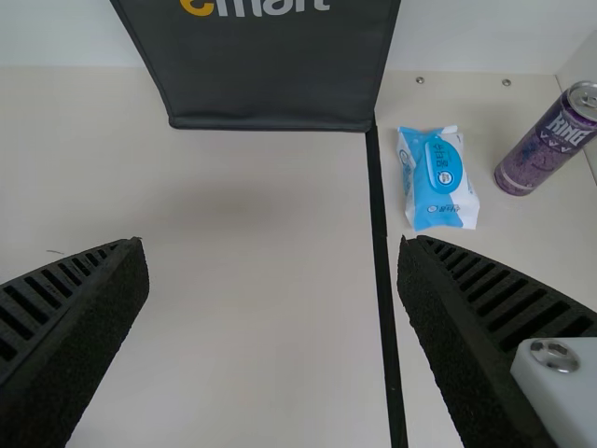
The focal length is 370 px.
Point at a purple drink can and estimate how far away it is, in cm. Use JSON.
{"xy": [566, 126], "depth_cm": 38.0}
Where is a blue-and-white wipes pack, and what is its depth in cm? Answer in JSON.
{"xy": [442, 198], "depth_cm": 44.2}
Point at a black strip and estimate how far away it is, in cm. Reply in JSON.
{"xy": [374, 163], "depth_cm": 51.6}
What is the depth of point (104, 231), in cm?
46.7
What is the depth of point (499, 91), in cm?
57.9
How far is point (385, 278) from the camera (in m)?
0.447
